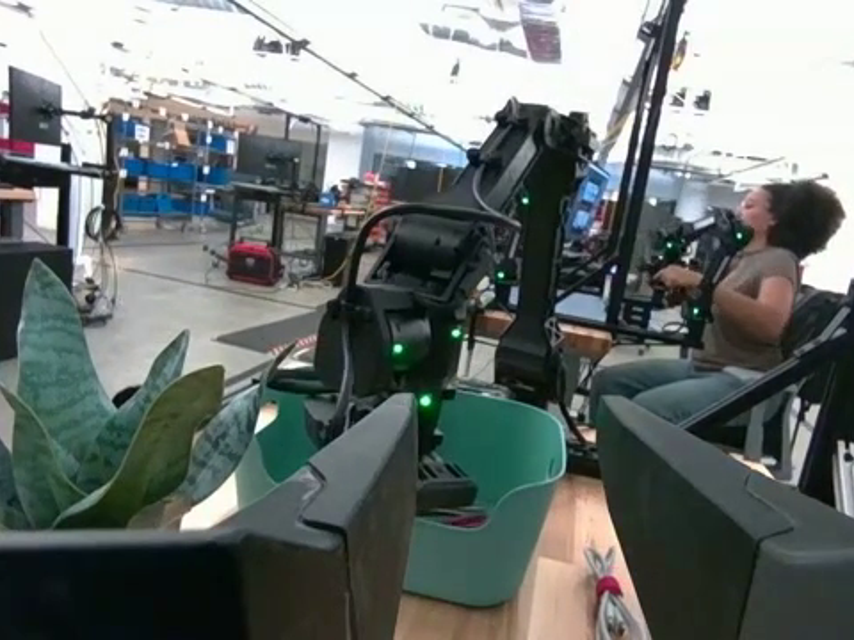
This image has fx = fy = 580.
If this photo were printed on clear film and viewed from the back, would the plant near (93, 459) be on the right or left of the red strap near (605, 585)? Right
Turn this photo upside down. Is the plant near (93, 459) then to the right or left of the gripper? Right
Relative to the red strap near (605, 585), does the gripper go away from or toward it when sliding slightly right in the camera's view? Toward
